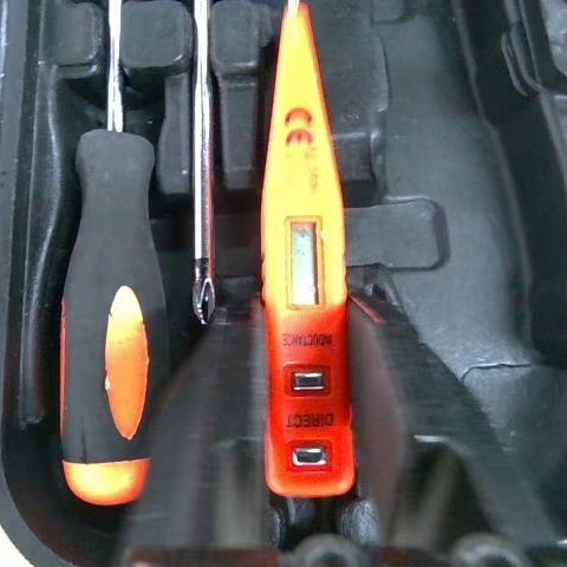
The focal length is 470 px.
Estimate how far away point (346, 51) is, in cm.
11.1
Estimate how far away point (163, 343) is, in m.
0.098
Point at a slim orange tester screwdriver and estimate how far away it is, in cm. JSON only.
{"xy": [301, 235], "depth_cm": 9.2}
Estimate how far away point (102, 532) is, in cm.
9.3
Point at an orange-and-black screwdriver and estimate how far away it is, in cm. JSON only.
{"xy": [112, 389], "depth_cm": 9.2}
